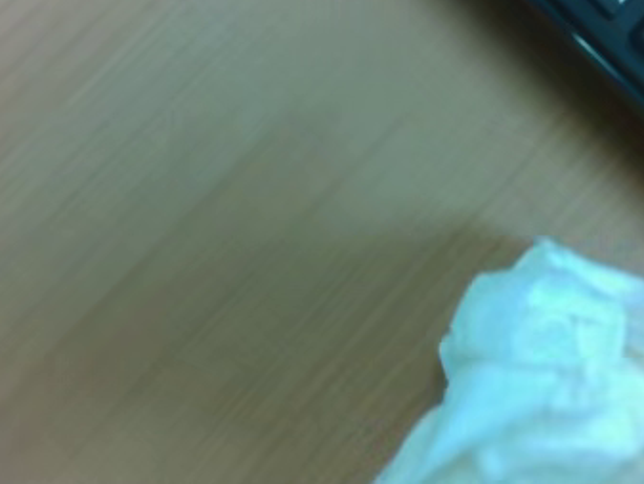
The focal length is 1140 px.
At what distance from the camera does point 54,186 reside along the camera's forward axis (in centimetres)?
19.3

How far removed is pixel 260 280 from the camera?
0.20 meters

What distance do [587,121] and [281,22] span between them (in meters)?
0.06

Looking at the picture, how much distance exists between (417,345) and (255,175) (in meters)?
0.04

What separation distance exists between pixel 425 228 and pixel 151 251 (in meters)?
0.05

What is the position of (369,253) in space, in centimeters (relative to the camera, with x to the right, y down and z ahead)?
(0.8, 0.2, 20.1)

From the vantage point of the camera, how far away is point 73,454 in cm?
19.4

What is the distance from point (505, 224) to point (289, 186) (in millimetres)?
39

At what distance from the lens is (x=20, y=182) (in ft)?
0.63

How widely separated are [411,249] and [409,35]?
0.04 metres

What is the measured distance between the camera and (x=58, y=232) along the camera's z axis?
0.19m

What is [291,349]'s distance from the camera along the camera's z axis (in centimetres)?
19.9

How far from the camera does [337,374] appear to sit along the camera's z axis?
20.0cm

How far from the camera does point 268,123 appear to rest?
7.78 inches

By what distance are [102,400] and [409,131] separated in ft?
0.23

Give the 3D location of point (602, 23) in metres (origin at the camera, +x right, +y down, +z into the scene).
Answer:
(0.045, -0.035, 0.186)

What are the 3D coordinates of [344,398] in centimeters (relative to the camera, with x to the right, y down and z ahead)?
(0.4, 2.7, 20.1)

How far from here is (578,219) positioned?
0.21 meters
